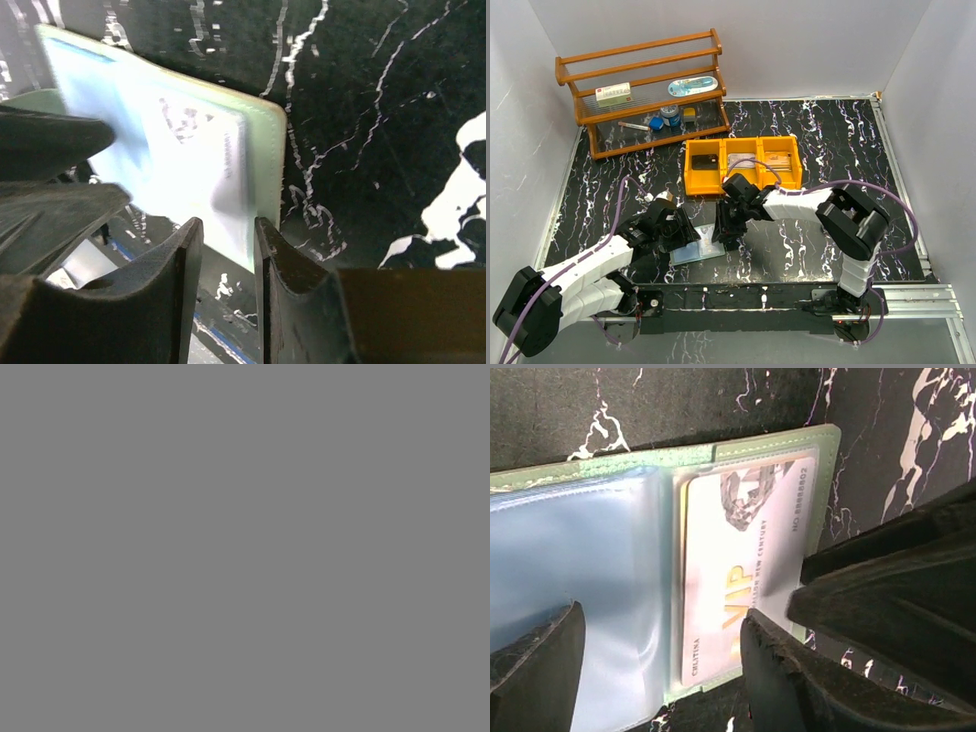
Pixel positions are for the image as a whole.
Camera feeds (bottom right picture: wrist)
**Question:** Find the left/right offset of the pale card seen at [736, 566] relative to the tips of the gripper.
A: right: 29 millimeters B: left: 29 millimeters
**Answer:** A

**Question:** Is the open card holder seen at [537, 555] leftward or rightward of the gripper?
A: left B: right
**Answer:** A

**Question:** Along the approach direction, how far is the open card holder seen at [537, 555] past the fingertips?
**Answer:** 6 millimeters.

